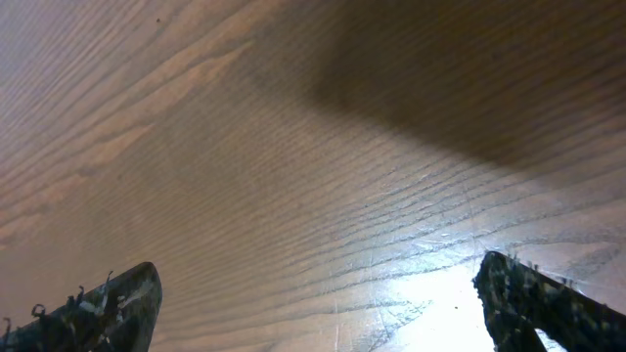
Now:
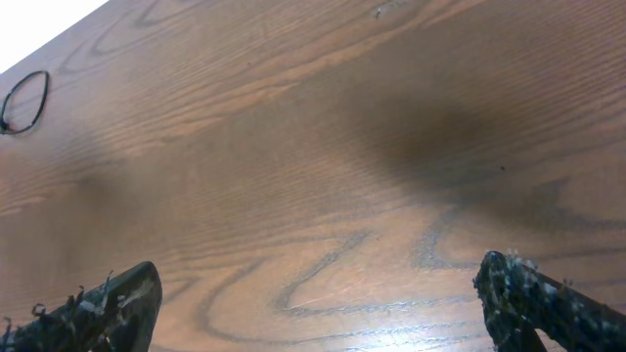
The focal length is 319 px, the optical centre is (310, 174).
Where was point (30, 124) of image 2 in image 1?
out of view
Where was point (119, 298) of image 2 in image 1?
on the gripper
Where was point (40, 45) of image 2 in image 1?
out of view
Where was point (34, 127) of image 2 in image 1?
out of view
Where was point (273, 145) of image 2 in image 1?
[241, 162]
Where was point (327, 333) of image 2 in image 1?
out of view
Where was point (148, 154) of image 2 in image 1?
[71, 196]
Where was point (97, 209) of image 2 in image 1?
[42, 277]
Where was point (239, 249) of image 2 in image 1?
[240, 325]
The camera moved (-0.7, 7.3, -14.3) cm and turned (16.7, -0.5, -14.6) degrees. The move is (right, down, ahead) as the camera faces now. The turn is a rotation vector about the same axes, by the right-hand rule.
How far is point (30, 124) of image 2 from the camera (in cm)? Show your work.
Same point in image 1: out of view, so can't triangulate
Depth ≈ 56.4 cm
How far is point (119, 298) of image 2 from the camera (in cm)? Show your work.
Same point in image 1: it moves with the camera, so can't triangulate
Depth ≈ 7.5 cm
